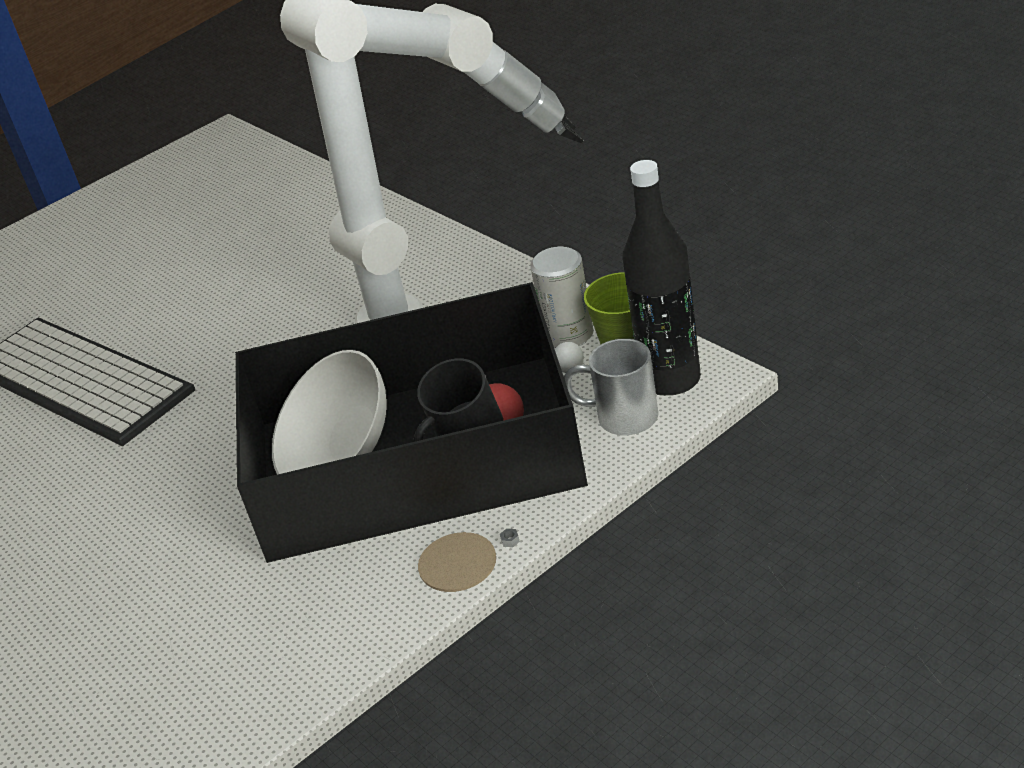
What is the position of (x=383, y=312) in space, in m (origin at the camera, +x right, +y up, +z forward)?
(-0.172, 0.096, 1.894)

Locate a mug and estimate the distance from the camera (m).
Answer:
(620, 394), 1.658 m

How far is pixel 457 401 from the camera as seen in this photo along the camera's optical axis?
5.540 feet

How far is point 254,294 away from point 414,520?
1.985 ft

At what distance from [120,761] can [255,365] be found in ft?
1.75

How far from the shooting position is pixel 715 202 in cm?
356.9

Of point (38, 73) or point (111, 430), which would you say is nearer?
point (111, 430)

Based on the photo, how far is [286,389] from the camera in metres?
1.80

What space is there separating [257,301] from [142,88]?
9.586ft

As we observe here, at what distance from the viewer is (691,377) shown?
173.6 centimetres

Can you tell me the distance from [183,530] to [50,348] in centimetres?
48.9

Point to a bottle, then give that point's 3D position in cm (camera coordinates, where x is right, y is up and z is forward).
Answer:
[660, 288], at (17.2, 11.1, 164.3)

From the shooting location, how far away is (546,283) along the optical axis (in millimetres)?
1786

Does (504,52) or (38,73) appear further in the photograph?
(38,73)

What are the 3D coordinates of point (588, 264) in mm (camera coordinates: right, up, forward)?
(186, 291, 3446)

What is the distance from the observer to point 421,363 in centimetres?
181.2

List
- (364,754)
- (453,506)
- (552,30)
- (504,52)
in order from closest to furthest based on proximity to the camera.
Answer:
(453,506)
(504,52)
(364,754)
(552,30)

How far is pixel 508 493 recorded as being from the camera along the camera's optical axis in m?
1.62

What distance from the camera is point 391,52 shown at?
177.5 centimetres
